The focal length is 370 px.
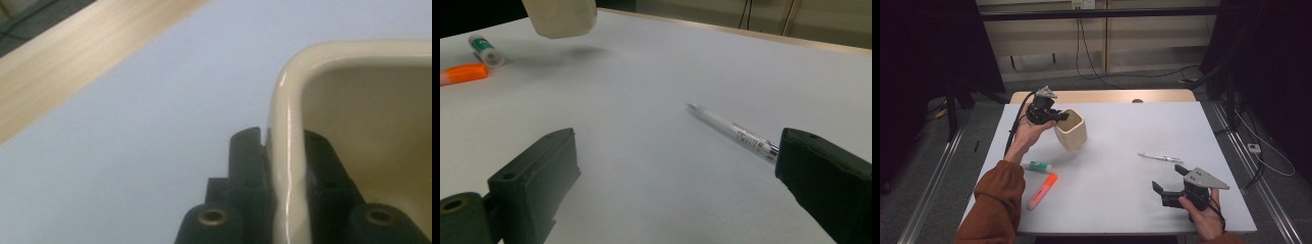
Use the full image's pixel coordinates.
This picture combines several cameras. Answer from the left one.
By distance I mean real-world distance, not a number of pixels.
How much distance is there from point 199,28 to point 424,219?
0.729 ft

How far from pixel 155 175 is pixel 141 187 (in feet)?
0.037

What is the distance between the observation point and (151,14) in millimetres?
357

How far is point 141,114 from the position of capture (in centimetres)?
26.4

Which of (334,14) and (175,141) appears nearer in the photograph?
(175,141)

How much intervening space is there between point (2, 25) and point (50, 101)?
1.238 metres

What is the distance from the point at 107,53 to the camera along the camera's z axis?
331 millimetres

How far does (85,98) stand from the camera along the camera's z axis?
0.275 metres

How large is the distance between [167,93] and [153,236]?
0.105m

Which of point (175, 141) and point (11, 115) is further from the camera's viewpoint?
point (11, 115)

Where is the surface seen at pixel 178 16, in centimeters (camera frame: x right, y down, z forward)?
(-3.5, -10.0, 35.5)

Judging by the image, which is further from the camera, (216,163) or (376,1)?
(376,1)

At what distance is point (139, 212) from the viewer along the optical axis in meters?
0.223

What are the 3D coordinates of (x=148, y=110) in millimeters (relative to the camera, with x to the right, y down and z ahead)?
(-48, -8, 266)

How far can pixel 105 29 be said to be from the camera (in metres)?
0.347

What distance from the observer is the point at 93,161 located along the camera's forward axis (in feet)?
0.802

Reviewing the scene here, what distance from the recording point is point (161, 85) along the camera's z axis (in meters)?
0.278

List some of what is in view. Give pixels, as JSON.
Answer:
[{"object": "cup", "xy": [430, 142]}]
